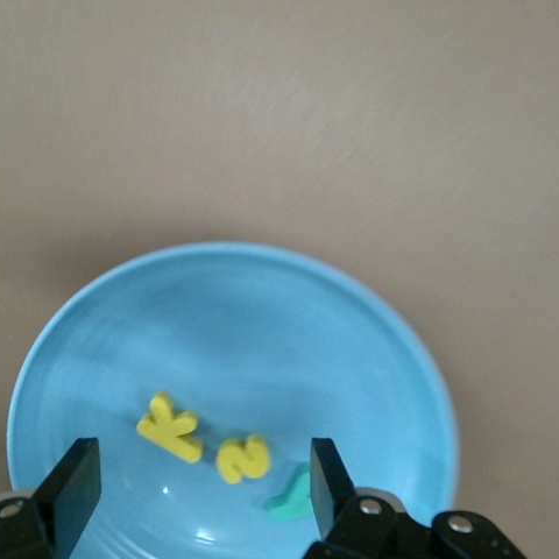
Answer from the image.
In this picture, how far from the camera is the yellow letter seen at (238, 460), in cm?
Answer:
Roughly 21.3 cm
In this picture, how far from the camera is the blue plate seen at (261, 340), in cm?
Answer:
Roughly 20.8 cm
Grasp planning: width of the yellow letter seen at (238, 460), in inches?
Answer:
Roughly 0.7 in
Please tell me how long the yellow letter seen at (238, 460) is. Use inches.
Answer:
Roughly 1.0 in
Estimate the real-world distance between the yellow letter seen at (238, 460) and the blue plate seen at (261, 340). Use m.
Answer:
Roughly 0.059 m
